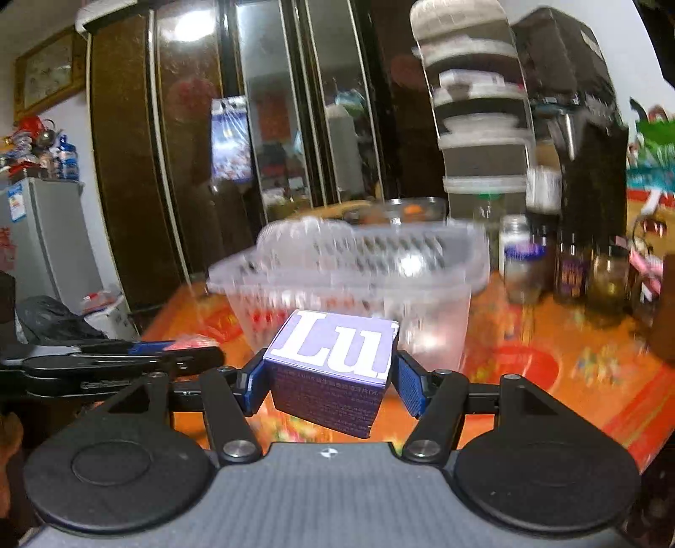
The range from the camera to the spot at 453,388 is 0.084 meters.
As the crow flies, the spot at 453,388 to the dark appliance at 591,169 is 0.523 meters.
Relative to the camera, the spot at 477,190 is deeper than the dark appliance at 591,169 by 0.222 meters.
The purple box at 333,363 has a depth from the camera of 0.113 meters.
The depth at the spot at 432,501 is 0.041 meters.
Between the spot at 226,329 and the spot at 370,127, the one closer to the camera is the spot at 226,329.
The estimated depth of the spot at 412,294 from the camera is 0.220 meters.
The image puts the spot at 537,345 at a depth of 0.311 meters.
